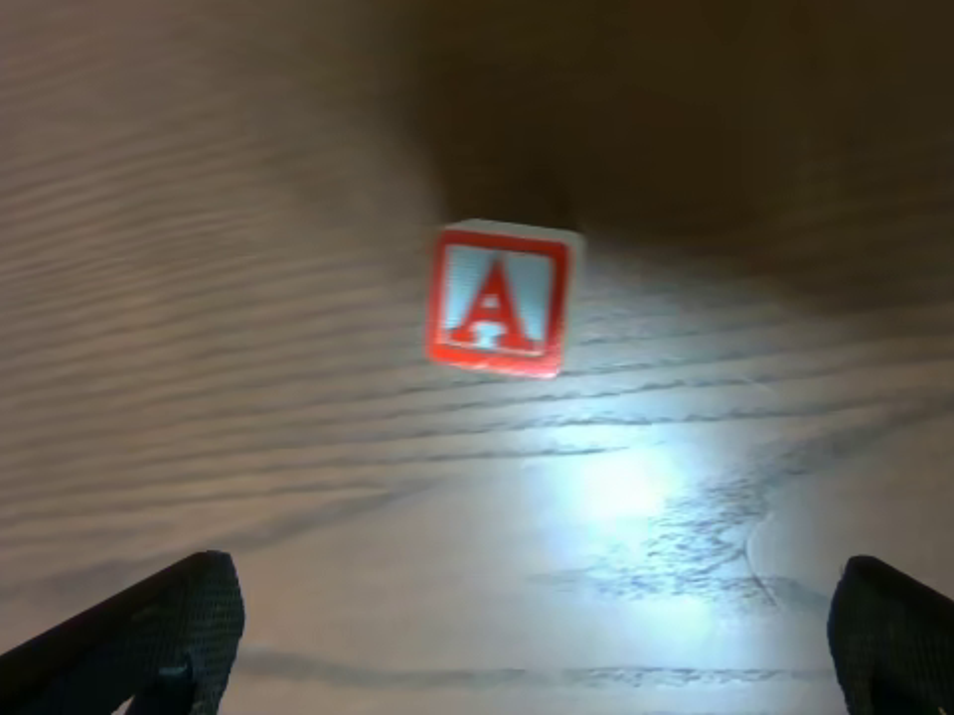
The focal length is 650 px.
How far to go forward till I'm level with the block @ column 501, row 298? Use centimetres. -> It's 6.0 centimetres.
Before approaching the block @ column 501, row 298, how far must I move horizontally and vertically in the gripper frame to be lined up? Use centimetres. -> Shift 0.5 centimetres to the left and 2.3 centimetres up.
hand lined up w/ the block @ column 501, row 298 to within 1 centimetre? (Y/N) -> N
